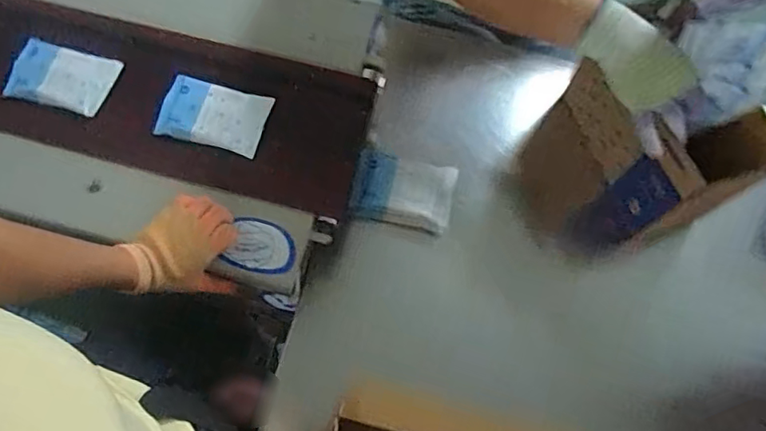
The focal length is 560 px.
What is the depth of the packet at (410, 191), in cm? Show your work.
Opposite edges: (355, 180), (452, 203)
Actual size ≈ 13.6 cm
Size in the image = sqrt((452 - 355)^2 + (203 - 180)^2) = 100 px
Distance from the camera = focal length * actual size / size in the image = 560 * 13.6 / 100 = 76.2 cm
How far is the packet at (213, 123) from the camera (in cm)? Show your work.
Opposite edges: (160, 104), (264, 131)
Actual size ≈ 13.6 cm
Size in the image = sqrt((264 - 160)^2 + (131 - 104)^2) = 107 px
Distance from the camera = focal length * actual size / size in the image = 560 * 13.6 / 107 = 71.2 cm
